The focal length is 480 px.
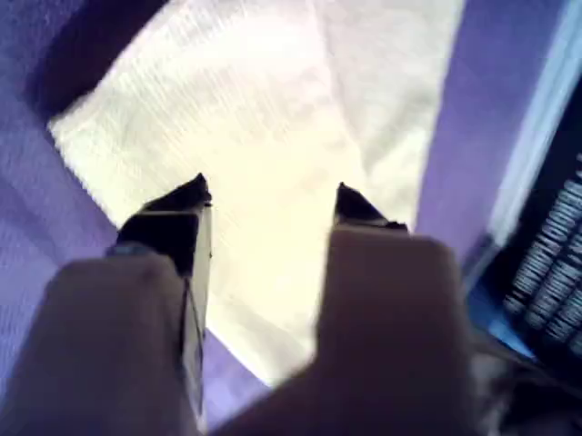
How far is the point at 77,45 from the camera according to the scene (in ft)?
0.37

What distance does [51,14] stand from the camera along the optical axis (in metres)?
0.11

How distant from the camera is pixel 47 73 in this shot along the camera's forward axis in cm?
11.2

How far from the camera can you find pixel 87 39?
0.12 m

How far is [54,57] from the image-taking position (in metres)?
0.11

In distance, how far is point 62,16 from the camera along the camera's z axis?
0.11 metres
